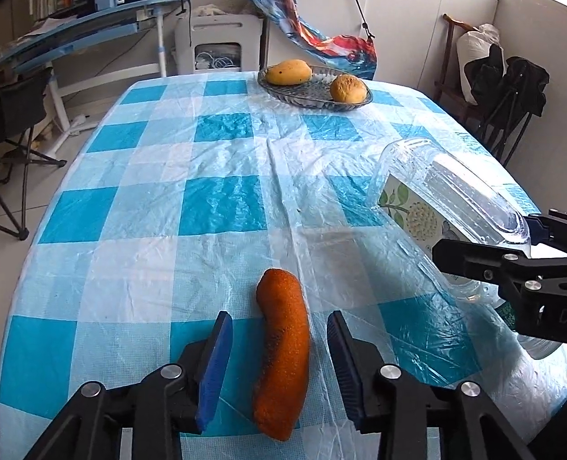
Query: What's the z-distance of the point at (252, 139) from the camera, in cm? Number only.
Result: 23.5
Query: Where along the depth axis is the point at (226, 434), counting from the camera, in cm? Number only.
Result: 8.8
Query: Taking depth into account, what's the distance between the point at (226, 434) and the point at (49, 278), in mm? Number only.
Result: 135
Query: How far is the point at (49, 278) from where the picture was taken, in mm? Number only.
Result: 122
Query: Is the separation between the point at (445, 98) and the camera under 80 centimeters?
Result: no
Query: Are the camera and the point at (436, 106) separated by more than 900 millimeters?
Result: no
